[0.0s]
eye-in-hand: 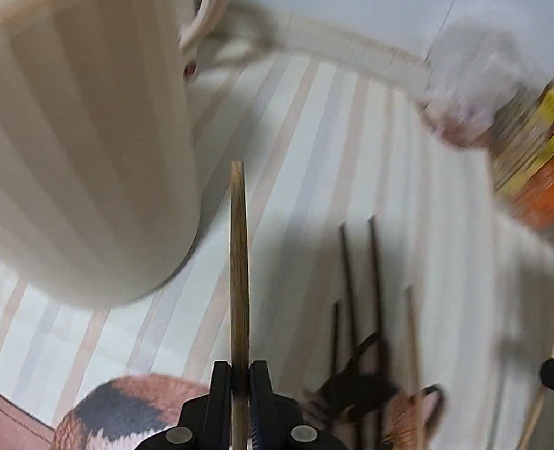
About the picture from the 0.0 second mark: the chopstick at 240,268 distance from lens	132 millimeters
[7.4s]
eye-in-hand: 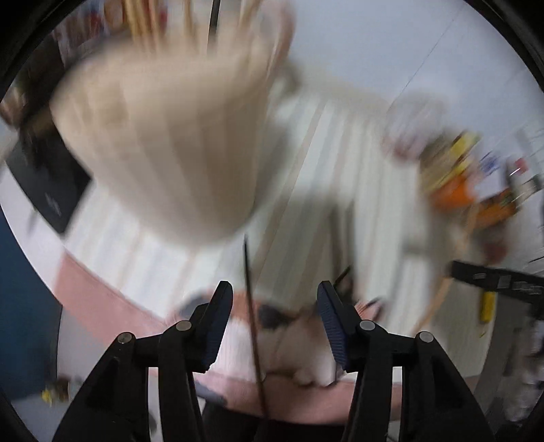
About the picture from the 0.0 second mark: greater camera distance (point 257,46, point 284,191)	point 257,46
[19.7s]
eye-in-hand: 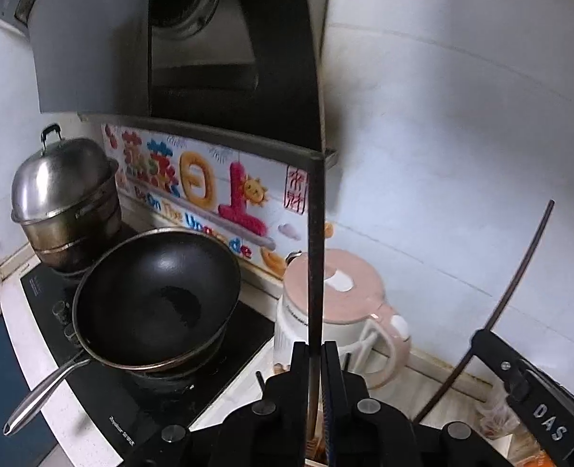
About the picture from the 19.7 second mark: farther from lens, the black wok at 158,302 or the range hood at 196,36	the black wok
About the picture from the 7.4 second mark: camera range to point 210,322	78 millimeters
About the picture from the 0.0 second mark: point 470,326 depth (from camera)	250 millimeters
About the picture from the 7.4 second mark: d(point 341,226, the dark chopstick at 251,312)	169 millimeters
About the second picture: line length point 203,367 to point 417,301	348 millimeters
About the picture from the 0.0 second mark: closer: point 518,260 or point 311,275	point 311,275
